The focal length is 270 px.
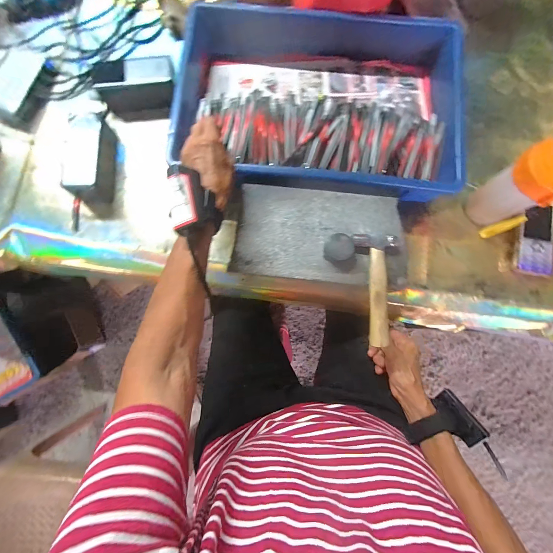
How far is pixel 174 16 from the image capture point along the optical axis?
478 millimetres

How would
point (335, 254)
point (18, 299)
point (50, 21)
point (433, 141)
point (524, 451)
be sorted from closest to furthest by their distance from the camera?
point (335, 254) → point (433, 141) → point (50, 21) → point (18, 299) → point (524, 451)

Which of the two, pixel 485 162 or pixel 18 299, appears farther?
pixel 18 299

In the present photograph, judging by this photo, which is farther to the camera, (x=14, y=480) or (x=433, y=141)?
(x=14, y=480)

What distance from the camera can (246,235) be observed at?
15.24 inches

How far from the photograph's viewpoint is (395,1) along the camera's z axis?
474 millimetres

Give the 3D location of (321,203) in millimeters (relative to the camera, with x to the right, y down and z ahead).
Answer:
(65, -105, 396)

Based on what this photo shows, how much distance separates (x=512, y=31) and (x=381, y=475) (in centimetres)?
75.2

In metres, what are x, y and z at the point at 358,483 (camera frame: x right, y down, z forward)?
(0.075, 0.190, 0.251)

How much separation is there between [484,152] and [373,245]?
296 mm

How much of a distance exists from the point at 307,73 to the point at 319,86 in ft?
0.112

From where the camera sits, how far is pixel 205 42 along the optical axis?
454 millimetres

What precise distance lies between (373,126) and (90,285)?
88.8cm

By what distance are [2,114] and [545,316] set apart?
3.109 ft

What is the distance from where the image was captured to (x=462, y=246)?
0.446 metres

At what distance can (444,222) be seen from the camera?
1.493ft

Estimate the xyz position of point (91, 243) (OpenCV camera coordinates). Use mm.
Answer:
(-299, -54, 445)

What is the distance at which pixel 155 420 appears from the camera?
202 millimetres

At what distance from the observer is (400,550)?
0.193 meters

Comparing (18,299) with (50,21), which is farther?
(18,299)

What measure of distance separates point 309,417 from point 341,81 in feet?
1.795

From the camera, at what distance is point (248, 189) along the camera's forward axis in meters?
0.402

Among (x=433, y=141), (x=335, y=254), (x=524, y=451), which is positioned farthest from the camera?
(x=524, y=451)
